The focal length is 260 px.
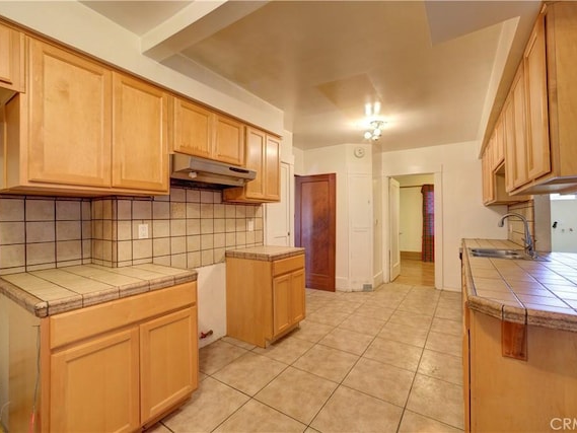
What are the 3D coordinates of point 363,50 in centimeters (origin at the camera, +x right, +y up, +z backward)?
(53, 116, -178)

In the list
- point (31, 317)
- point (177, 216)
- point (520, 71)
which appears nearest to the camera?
point (31, 317)

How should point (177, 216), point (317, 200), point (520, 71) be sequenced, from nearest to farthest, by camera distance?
point (520, 71), point (177, 216), point (317, 200)

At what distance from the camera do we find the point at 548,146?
110cm

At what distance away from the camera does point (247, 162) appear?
8.12ft

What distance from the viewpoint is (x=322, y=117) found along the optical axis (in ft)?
9.97

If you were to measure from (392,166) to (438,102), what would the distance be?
198 cm

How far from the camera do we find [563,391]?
0.87 metres

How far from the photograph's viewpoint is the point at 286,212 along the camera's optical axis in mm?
3594

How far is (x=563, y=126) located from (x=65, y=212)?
280 centimetres

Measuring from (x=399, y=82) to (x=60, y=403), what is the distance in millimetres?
2953

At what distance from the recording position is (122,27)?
64.8 inches

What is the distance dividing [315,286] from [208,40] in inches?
145

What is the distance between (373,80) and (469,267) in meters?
1.66

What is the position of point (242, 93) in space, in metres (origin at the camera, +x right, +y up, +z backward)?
(-0.42, 1.16, -2.47)

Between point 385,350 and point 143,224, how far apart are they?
2279 millimetres

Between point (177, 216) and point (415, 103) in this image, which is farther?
point (415, 103)

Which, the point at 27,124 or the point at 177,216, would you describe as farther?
the point at 177,216

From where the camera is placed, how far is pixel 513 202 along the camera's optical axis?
2.93 metres

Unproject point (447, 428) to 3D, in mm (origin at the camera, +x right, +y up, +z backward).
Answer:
(908, -1204, -1419)

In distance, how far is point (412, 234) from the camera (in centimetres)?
715

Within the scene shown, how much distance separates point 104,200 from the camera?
186 cm
